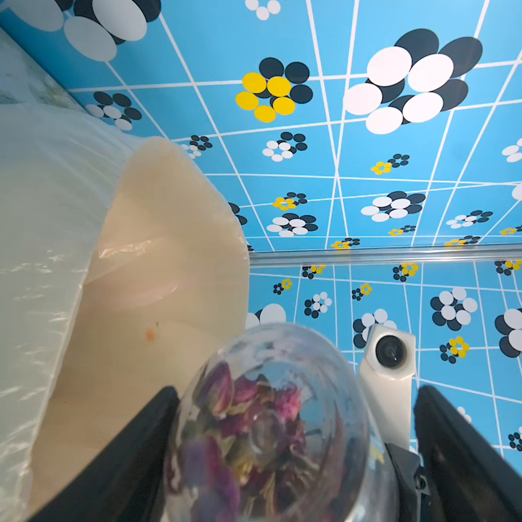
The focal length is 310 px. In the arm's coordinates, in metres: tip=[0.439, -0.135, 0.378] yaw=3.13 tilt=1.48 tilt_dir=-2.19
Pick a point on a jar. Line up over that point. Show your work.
Jar: at (265, 447)
Going straight down, the gripper lands at: (27, 403)
Gap right in the image ≈ -0.021 m (as if seen from straight overhead; perspective puts the point's pixel right of the landing spot)
Gap up in the image ≈ -0.009 m
Image right, in the arm's axes = (cos(yaw), sin(yaw)) = (cos(3.13), sin(3.13)) = (-1.000, 0.012)
Image up, in the arm's axes = (-sin(yaw), cos(yaw)) = (-0.012, -1.000)
Move = gap right * image right + gap up * image up = -0.021 * (-1.000, 0.012) + (-0.009) * (-0.012, -1.000) = (0.021, 0.009) m
Target = tip + move = (0.439, -0.135) + (0.021, 0.009) = (0.460, -0.126) m
Distance to move = sqrt(0.021^2 + 0.009^2) = 0.023 m
Lined up already (within 0.02 m)? 0.023 >= 0.02, so no
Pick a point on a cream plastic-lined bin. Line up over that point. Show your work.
Cream plastic-lined bin: at (145, 233)
Going straight down, the gripper lands at: (27, 403)
Gap right in the image ≈ 0.107 m
Gap up in the image ≈ 0.118 m
Image right, in the arm's axes = (cos(yaw), sin(yaw)) = (cos(3.13), sin(3.13)) = (-1.000, 0.012)
Image up, in the arm's axes = (-sin(yaw), cos(yaw)) = (-0.012, -1.000)
Move = gap right * image right + gap up * image up = 0.107 * (-1.000, 0.012) + 0.118 * (-0.012, -1.000) = (-0.108, -0.117) m
Target = tip + move = (0.439, -0.135) + (-0.108, -0.117) = (0.331, -0.252) m
Distance to move = sqrt((-0.108)^2 + (-0.117)^2) = 0.159 m
Lined up already (within 0.02 m)? 0.159 >= 0.02, so no
